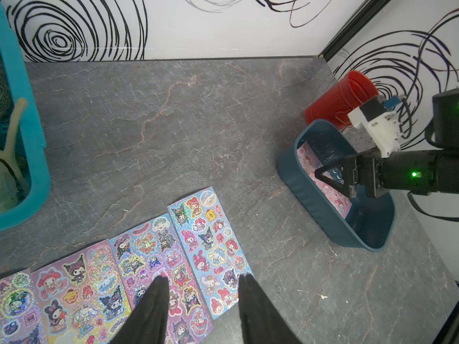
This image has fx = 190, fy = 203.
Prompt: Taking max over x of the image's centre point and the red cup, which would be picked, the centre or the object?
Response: the object

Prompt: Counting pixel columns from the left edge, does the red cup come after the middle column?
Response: yes

